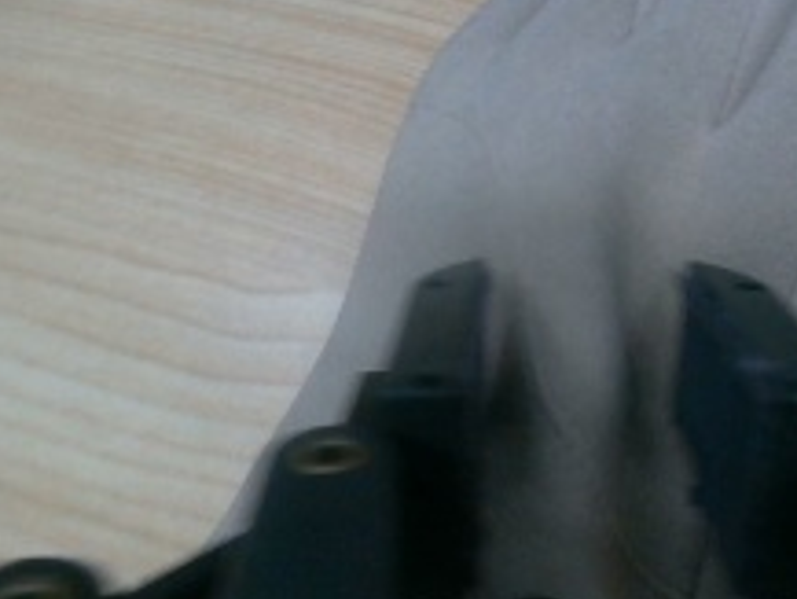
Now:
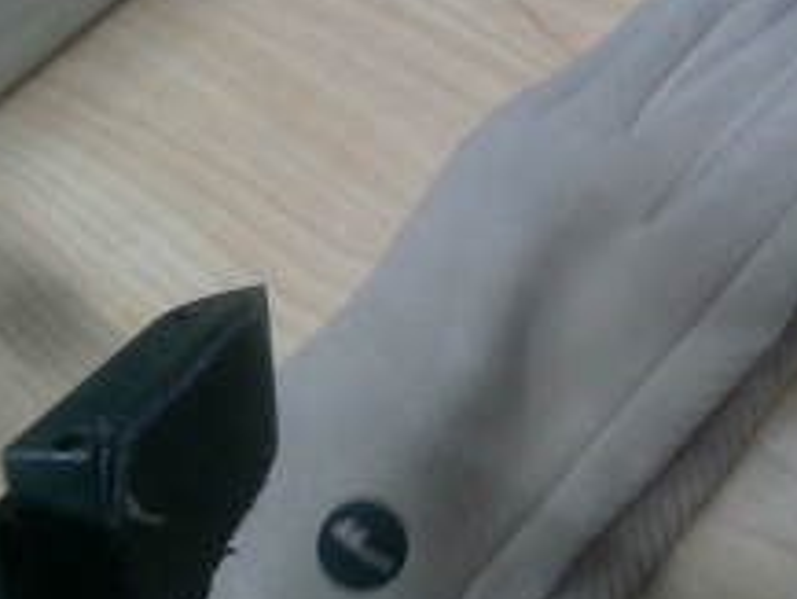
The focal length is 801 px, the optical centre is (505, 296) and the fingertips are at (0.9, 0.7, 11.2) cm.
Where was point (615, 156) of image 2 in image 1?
[643, 55]
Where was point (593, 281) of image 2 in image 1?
[678, 215]
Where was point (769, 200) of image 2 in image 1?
out of view
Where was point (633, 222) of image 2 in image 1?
[701, 129]
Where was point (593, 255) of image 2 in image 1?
[667, 182]
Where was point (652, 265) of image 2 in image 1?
[748, 173]
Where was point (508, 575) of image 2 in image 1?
out of view
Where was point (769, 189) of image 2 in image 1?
out of view
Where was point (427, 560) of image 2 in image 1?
out of view
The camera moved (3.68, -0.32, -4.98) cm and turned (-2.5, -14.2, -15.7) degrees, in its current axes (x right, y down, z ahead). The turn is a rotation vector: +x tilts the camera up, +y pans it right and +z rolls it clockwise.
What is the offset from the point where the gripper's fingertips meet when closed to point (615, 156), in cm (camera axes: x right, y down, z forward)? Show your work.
In image 1: (643, 55)
Lens distortion: small
Without the rotation = (643, 55) rotated by (2.5, 14.2, 15.7) degrees = (937, 73)
Disparity in x = 937 - 615 = 322 px
Pixels from centre = 937 - 505 = 432 px
Depth = (focal length * move right - pixels from centre * move ahead) / disparity = (801 * 3.68 - 432 * (-4.98)) / 322 = (2947.68 - (-2151.36)) / 322 = 5099.04 / 322 = 15.8 cm
Right of the camera = (x - centre x) * depth / focal length = (615 - 505) * 15.8 / 801 = 2.2 cm
Down from the camera = (y - centre y) * depth / focal length = (156 - 296) * 15.8 / 801 = -2.8 cm
Offset = (right, down, depth) - fingertips = (2.2, -2.8, 15.8) - (0.9, 0.7, 11.2) = (1.3, -3.5, 4.6) cm
Would closing now pinch that exact spot? no
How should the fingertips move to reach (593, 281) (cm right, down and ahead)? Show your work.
In image 1: (678, 215)
Lens distortion: small
Without the rotation = (678, 215) rotated by (2.5, 14.2, 15.7) degrees = (924, 254)
Disparity in x = 924 - 593 = 331 px
Pixels from centre = 924 - 505 = 419 px
Depth = (focal length * move right - pixels from centre * move ahead) / disparity = (801 * 3.68 - 419 * (-4.98)) / 331 = (2947.68 - (-2086.62)) / 331 = 5034.3 / 331 = 15.2 cm
Right of the camera = (x - centre x) * depth / focal length = (593 - 505) * 15.2 / 801 = 1.7 cm
Down from the camera = (y - centre y) * depth / focal length = (281 - 296) * 15.2 / 801 = -0.3 cm
Offset = (right, down, depth) - fingertips = (1.7, -0.3, 15.2) - (0.9, 0.7, 11.2) = (0.8, -1.0, 4.0) cm
Would closing now pinch that exact spot? no
